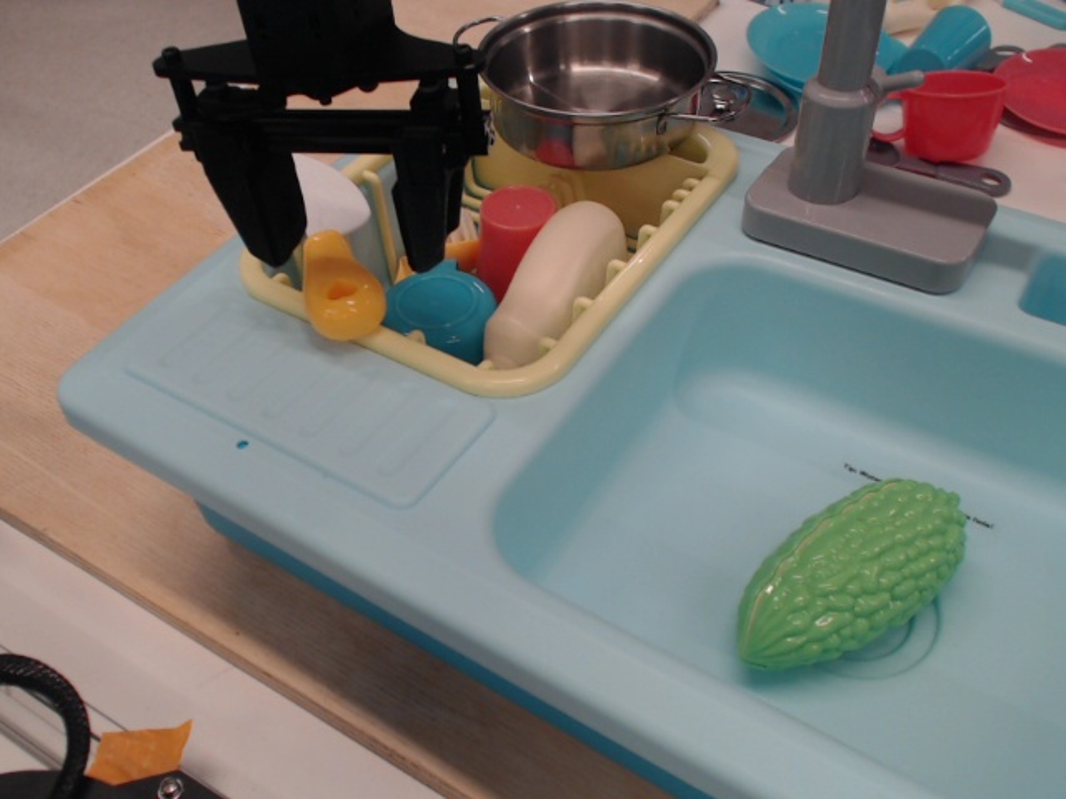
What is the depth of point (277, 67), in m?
0.288
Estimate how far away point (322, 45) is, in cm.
28.0
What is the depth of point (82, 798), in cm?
26.5
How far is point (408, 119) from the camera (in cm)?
29.3
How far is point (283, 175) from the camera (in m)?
0.337
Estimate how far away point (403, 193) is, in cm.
30.3
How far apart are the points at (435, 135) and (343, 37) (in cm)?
3.6
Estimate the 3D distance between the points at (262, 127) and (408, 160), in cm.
5.1
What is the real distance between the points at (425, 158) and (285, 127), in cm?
4.8
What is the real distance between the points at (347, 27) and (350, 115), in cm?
2.9
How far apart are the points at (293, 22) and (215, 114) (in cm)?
4.6
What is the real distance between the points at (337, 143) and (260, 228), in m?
0.040
